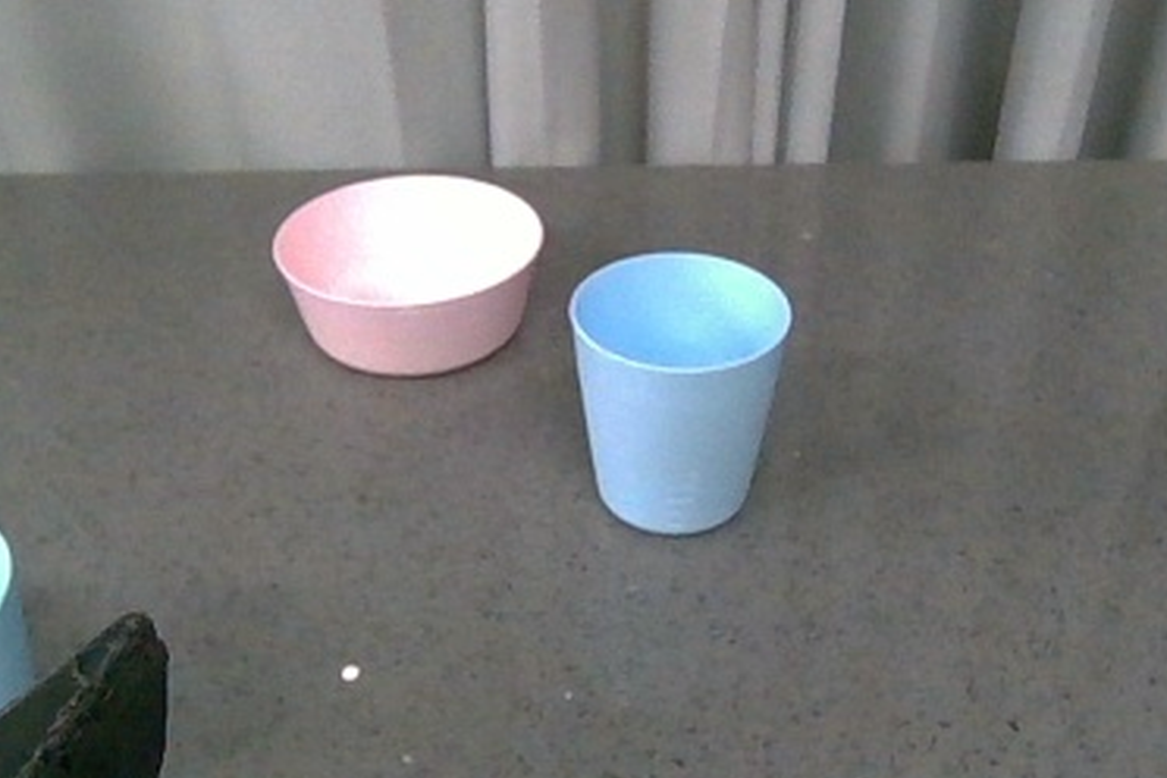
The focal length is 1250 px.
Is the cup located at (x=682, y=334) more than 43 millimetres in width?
yes

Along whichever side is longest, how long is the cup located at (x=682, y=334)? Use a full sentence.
The real-world length of the cup located at (x=682, y=334) comes to approximately 103 millimetres.

